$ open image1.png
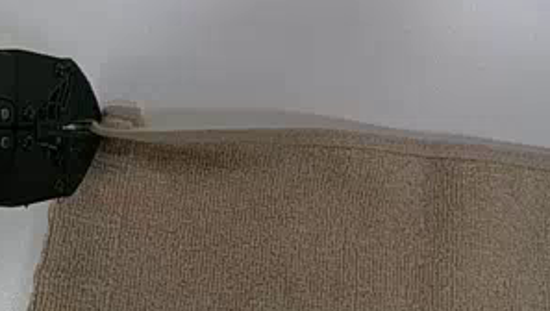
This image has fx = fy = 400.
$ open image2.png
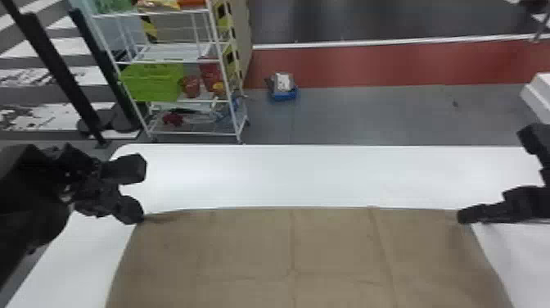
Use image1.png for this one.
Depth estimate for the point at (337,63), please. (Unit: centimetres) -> 21.5 cm
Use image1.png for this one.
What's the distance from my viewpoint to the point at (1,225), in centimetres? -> 17.8 cm
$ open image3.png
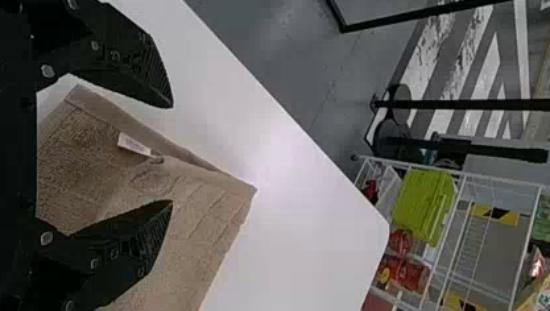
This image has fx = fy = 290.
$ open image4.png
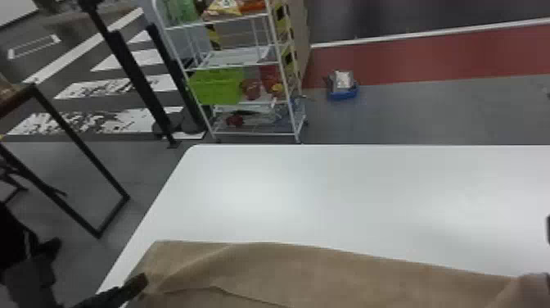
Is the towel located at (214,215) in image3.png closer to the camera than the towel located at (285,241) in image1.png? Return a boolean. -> False
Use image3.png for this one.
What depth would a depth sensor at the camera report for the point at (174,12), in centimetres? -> 23.2 cm
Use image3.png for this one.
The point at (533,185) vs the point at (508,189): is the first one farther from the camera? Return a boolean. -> False
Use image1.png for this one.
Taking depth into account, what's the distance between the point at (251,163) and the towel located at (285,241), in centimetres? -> 4.2 cm
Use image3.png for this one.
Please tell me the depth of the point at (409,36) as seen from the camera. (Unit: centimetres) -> 214.0 cm
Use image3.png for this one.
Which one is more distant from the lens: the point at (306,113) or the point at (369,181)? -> The point at (369,181)
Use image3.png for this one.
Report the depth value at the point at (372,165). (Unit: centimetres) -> 190.8 cm
